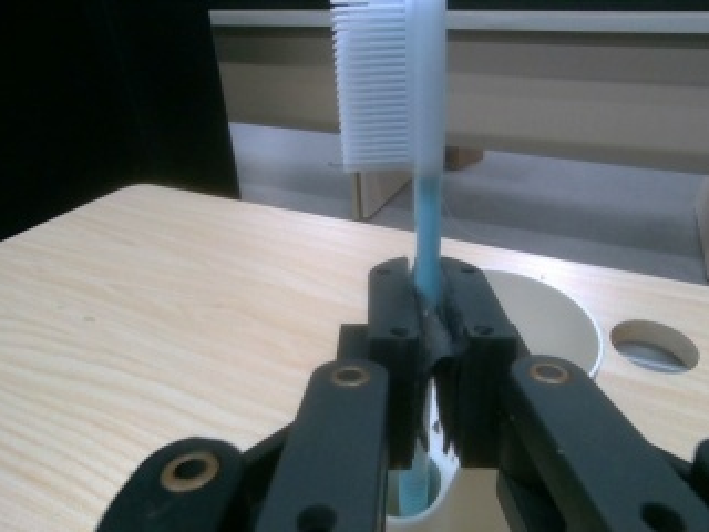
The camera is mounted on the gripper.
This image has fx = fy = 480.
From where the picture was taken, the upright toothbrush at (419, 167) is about 0.1 metres away.
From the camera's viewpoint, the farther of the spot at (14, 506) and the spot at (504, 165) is the spot at (504, 165).
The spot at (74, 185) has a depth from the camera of 1.3 metres.
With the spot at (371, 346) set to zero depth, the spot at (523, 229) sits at 1.7 metres.
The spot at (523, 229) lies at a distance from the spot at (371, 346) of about 1.8 metres.
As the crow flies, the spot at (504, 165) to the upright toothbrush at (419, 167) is 2.3 metres.
